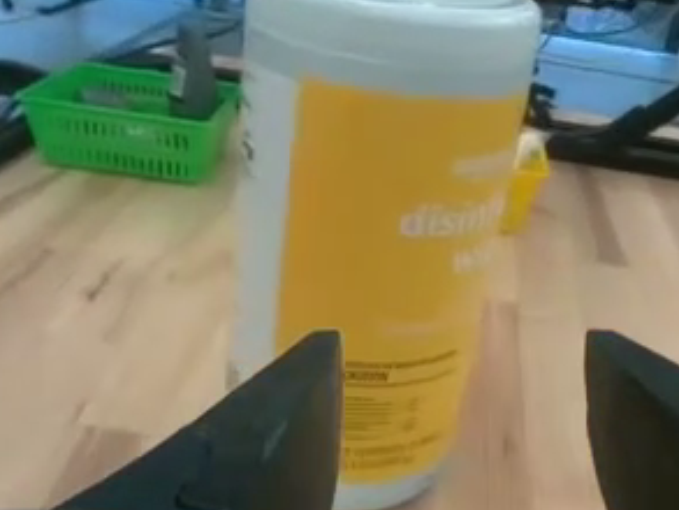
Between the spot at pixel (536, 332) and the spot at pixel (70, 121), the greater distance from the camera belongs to the spot at pixel (70, 121).
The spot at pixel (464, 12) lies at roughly 9.1 inches from the camera.
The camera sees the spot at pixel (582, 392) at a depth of 16.2 inches.
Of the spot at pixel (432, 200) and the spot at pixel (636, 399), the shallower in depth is the spot at pixel (636, 399).
